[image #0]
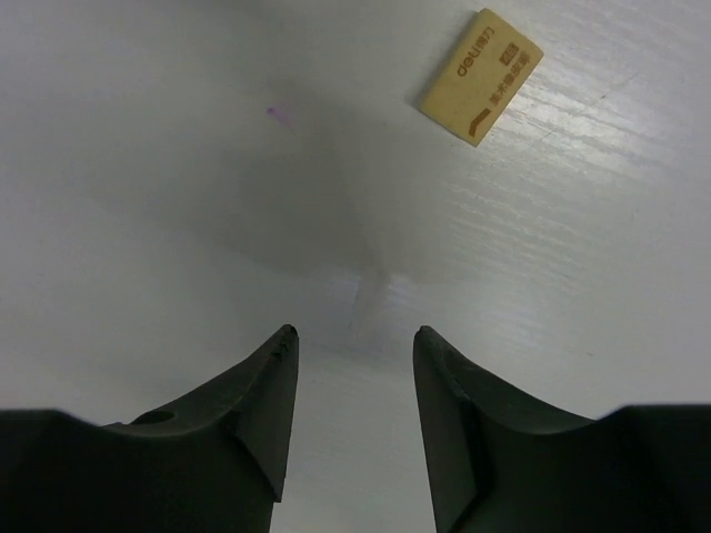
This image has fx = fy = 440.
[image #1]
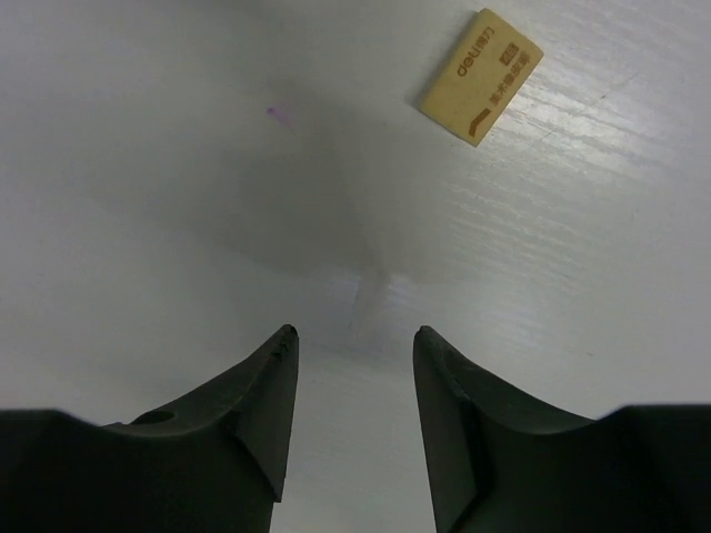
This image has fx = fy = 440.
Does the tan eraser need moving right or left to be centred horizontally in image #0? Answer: Left
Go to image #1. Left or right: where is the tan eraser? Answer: Right
